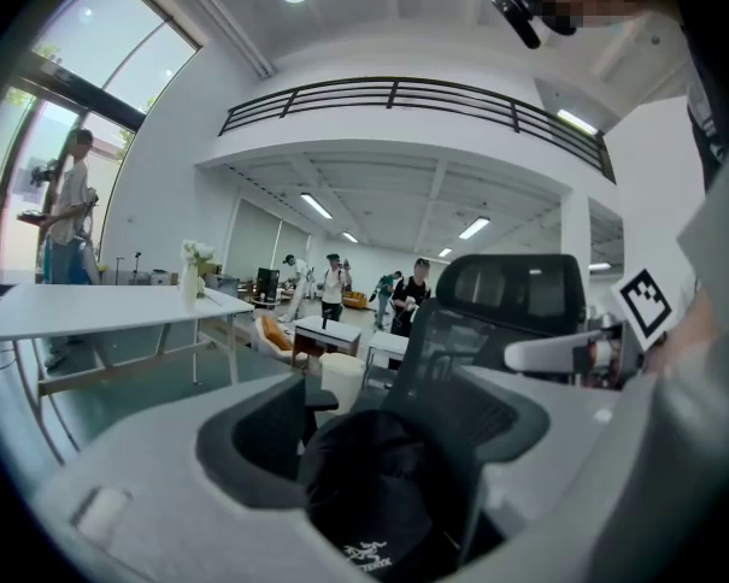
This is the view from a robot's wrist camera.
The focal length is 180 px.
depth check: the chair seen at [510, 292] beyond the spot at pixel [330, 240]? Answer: No
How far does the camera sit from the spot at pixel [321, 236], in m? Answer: Close to 5.682 meters.
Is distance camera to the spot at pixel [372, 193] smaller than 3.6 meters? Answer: Yes
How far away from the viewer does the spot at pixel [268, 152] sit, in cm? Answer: 183.3 centimeters or so.
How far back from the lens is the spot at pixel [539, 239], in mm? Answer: It's about 2769 millimeters away.
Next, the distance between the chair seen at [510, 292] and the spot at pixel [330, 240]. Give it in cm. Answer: About 577.9 centimeters.
